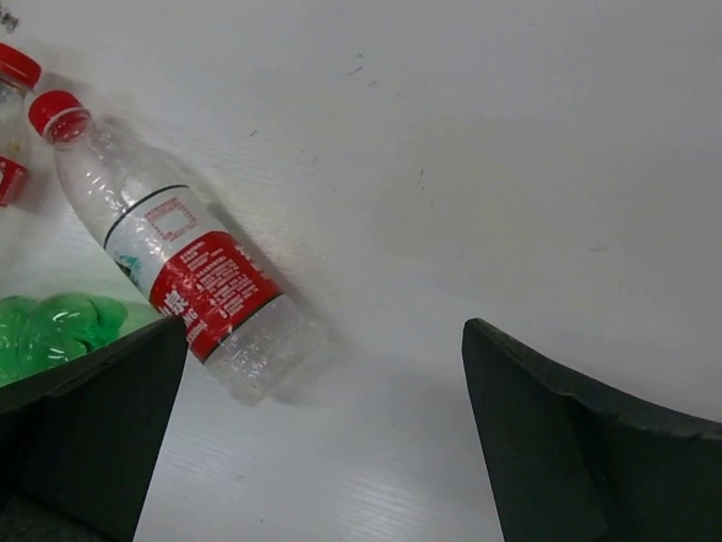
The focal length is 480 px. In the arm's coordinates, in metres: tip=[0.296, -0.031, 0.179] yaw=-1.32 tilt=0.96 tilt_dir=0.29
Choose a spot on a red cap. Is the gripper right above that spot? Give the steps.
Red cap: at (1, 58)
Going straight down, the gripper lands at: (347, 319)
Gap right in the image ≈ -0.212 m
Gap up in the image ≈ 0.159 m
Image right, in the arm's axes = (cos(yaw), sin(yaw)) = (cos(-1.32), sin(-1.32)) = (0.248, -0.969)
Image up, in the arm's axes = (-sin(yaw), cos(yaw)) = (0.969, 0.248)
Move = gap right · image right + gap up · image up = -0.212 · (0.248, -0.969) + 0.159 · (0.969, 0.248) = (0.101, 0.245) m
Target = tip + move = (0.296, -0.031) + (0.101, 0.245) = (0.397, 0.214) m
Length of the move = √(0.101² + 0.245²) = 0.265 m
Lined up (within 0.02 m)? 0.265 ≥ 0.02, so no
